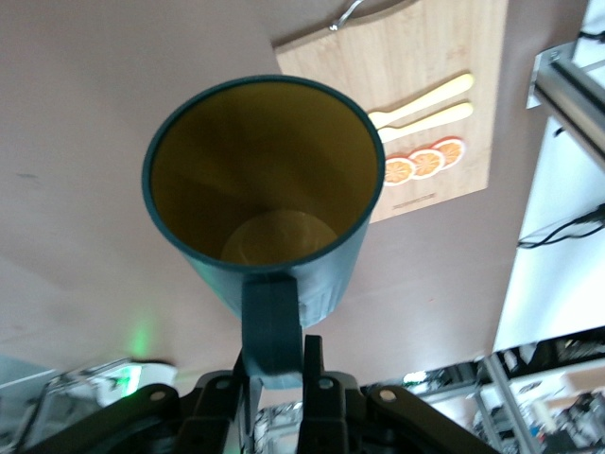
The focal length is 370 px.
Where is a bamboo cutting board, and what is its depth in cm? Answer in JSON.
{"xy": [391, 56], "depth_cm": 39.7}
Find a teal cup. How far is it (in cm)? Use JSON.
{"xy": [263, 170], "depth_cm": 17.2}
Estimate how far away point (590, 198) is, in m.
0.69
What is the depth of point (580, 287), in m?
1.01
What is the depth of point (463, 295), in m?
0.94
